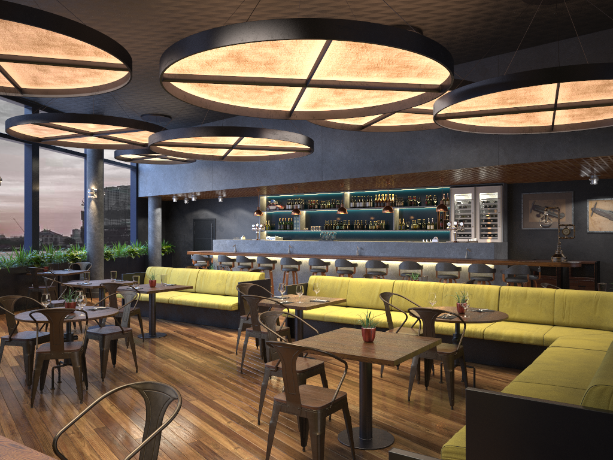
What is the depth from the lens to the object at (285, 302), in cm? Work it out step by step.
Opposite edges: (276, 303), (292, 301)
True size across the view ≈ 19.9 cm
Size in the image = √((292 - 276)² + (303 - 301)²) = 16 px
Focal length ≈ 530 px
Depth = focal length · true size / size in the image = 530 · 19.9 / 16 = 659.2 cm
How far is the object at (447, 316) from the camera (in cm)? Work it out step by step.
Opposite edges: (438, 316), (457, 317)
True size across the view ≈ 18.8 cm
Size in the image = √((457 - 438)² + (317 - 316)²) = 19 px
Depth = focal length · true size / size in the image = 530 · 18.8 / 19 = 524.4 cm
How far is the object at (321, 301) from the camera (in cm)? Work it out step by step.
Opposite edges: (309, 300), (329, 301)
True size across the view ≈ 24.1 cm
Size in the image = √((329 - 309)² + (301 - 300)²) = 20 px
Depth = focal length · true size / size in the image = 530 · 24.1 / 20 = 638.6 cm
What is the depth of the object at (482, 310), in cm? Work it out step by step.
Opposite edges: (470, 310), (494, 311)
True size across the view ≈ 25.4 cm
Size in the image = √((494 - 470)² + (311 - 310)²) = 24 px
Depth = focal length · true size / size in the image = 530 · 25.4 / 24 = 560.9 cm
